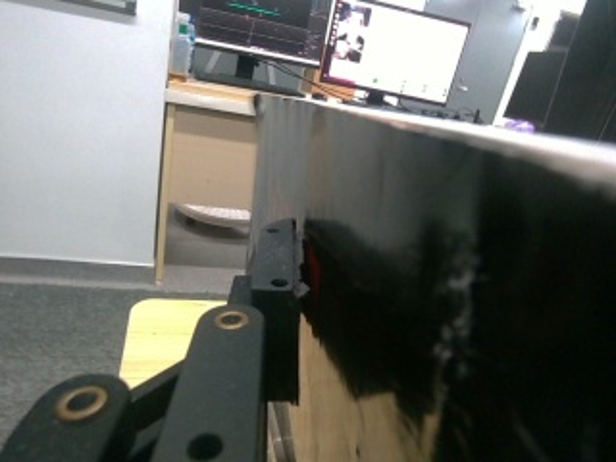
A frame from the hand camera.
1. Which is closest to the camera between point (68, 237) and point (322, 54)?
point (68, 237)
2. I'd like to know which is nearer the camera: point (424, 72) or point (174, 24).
point (174, 24)
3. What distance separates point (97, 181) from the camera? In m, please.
1.40
